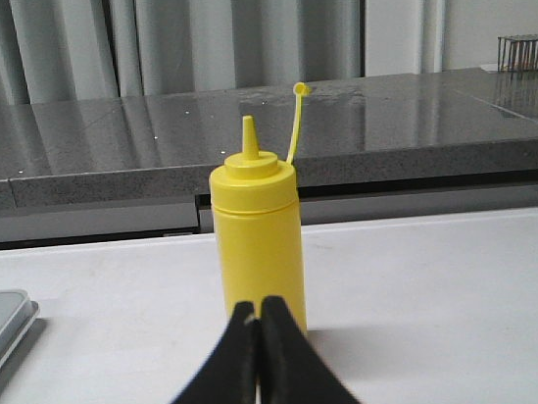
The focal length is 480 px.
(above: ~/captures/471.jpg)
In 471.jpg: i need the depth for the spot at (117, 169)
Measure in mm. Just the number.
605
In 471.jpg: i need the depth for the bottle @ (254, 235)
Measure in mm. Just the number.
321
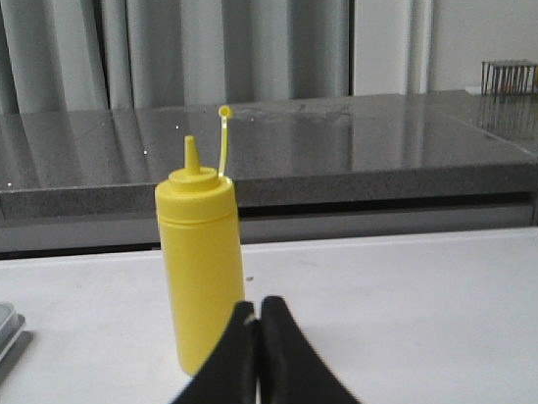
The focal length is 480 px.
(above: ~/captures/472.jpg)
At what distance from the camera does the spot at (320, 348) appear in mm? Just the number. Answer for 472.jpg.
433
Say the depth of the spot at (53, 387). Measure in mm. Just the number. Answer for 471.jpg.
385
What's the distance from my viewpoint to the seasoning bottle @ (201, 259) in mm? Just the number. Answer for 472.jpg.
360
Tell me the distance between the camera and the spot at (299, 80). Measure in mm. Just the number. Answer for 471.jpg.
1186
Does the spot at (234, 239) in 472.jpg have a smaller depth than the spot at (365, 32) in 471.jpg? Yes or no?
Yes.
